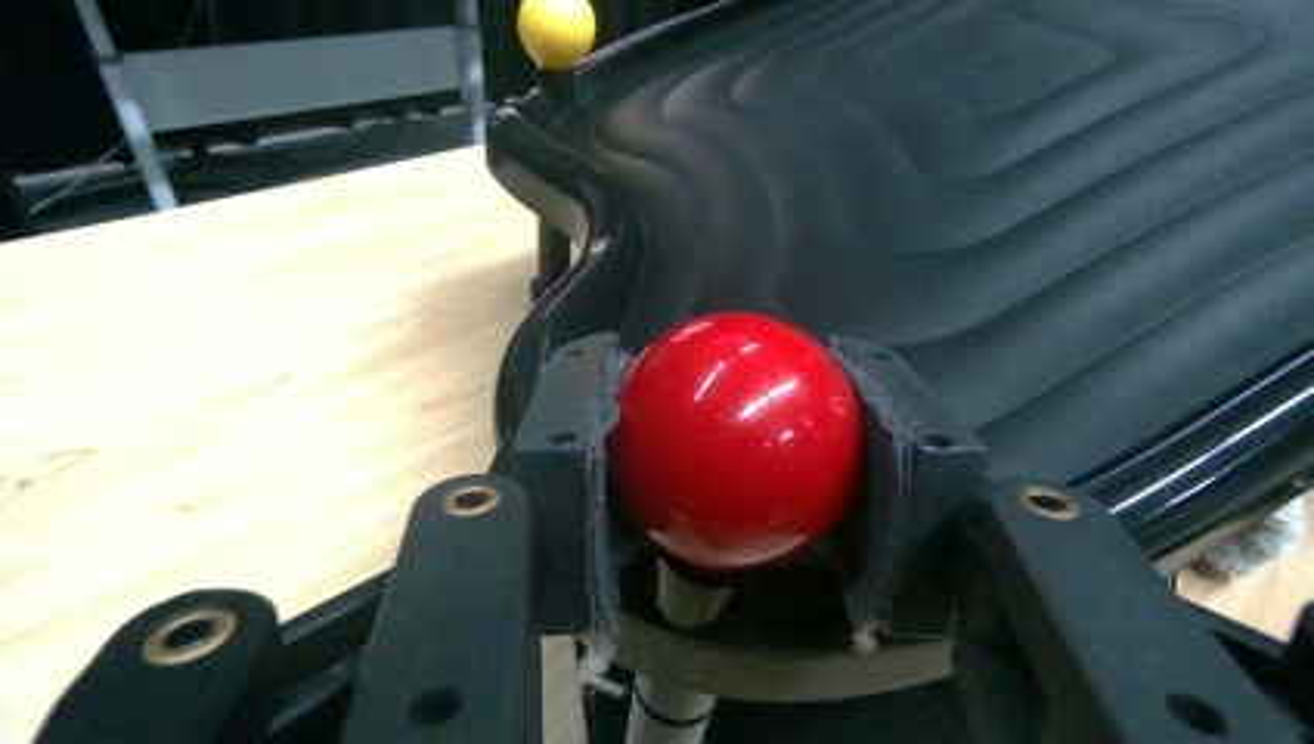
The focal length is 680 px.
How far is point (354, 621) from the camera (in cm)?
6.8
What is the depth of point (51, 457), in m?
0.247
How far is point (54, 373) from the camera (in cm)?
28.1
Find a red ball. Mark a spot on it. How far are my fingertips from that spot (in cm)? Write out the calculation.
Where the fingertips would meet: at (714, 417), depth ≈ 11.4 cm
Red ball: at (739, 438), depth ≈ 7.8 cm
Ahead = object depth − fingertip depth = 7.8 − 11.4 = -3.6 cm
Right of the fingertips ≈ 0.0 cm
Down from the fingertips ≈ 0.0 cm
Total distance = √(ahead² + right² + down²) = √((-3.6)² + 0.0² + 0.0²) = 3.6 cm
